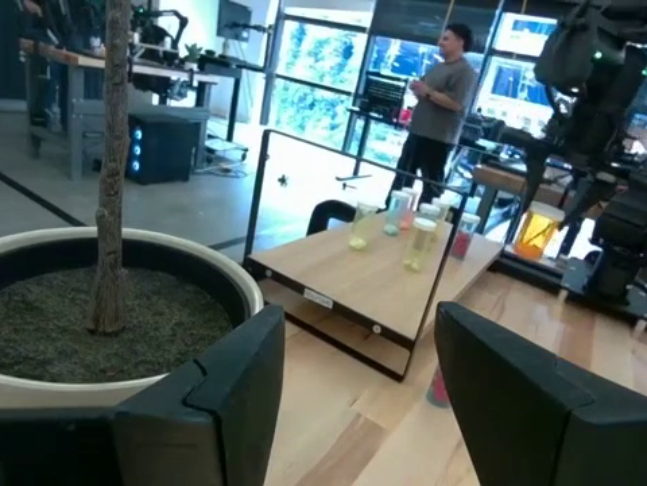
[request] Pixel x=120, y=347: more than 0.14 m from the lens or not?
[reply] yes
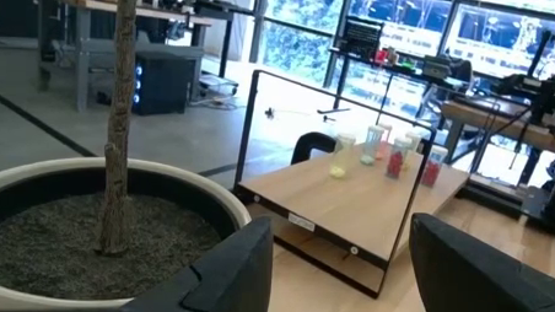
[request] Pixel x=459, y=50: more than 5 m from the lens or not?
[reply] no
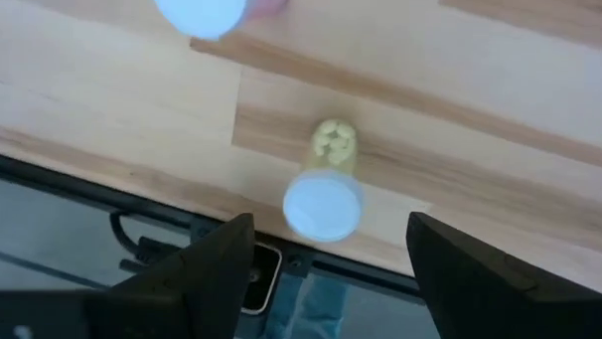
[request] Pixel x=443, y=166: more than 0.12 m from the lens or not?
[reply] yes
